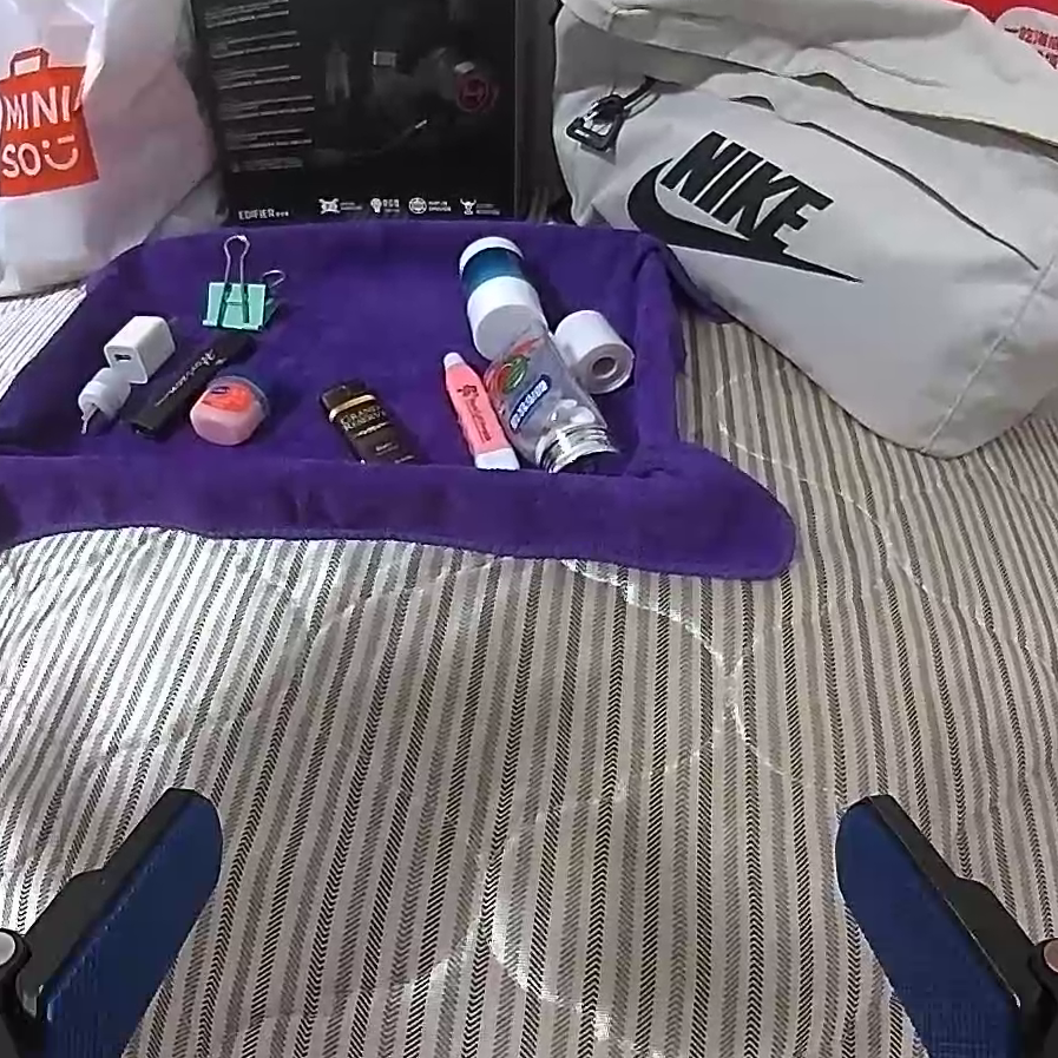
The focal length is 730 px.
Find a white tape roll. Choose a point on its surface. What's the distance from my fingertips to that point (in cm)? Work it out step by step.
Where the fingertips would meet: pixel (536, 787), depth: about 12.9 cm
White tape roll: pixel (595, 347), depth: about 31.0 cm
Forward = object depth - fingertip depth = 31.0 - 12.9 = 18.1 cm
Right of the fingertips: about 2.7 cm
Down from the fingertips: about -14.4 cm
Total distance = sqrt(forward^2 + right^2 + down^2) = sqrt(18.1^2 + 2.7^2 + (-14.4)^2) = 23.3 cm
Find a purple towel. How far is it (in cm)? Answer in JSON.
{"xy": [304, 493], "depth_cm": 26.2}
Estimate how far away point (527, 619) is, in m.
0.262
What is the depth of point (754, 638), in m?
0.257
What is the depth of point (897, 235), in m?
0.257
